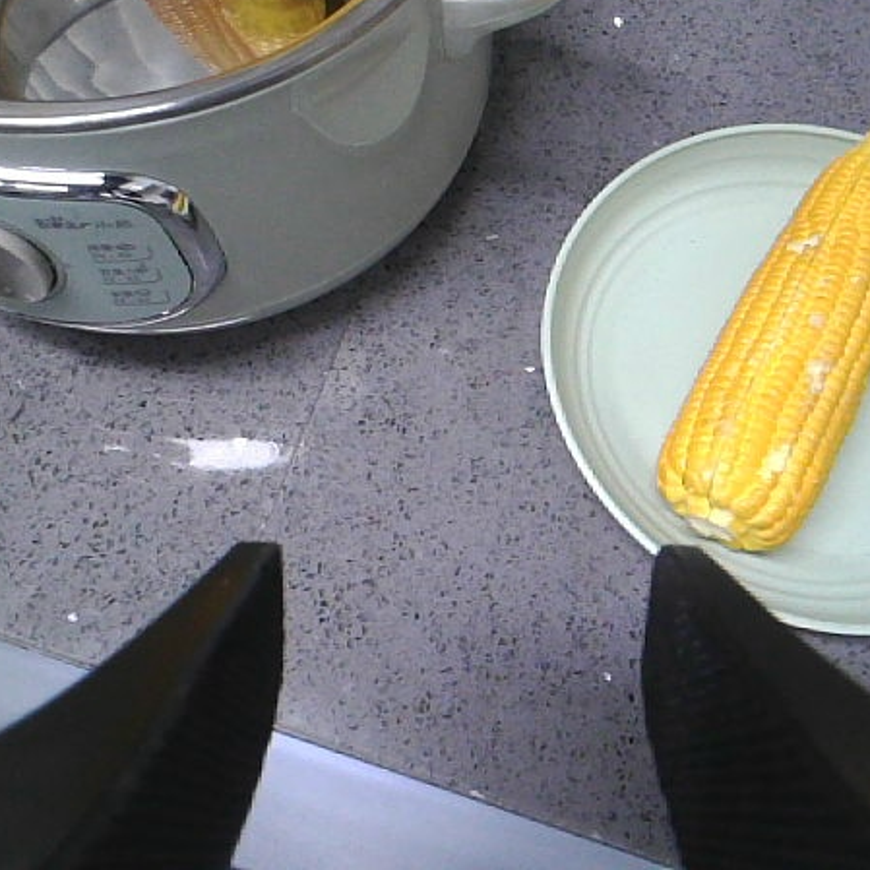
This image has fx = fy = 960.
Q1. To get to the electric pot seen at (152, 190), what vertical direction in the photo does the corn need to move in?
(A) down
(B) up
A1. (B) up

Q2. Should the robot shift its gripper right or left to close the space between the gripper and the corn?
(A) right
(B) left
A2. (A) right

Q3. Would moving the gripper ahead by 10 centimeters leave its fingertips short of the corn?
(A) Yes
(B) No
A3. (A) Yes

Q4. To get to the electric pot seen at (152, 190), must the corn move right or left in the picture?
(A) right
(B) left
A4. (B) left

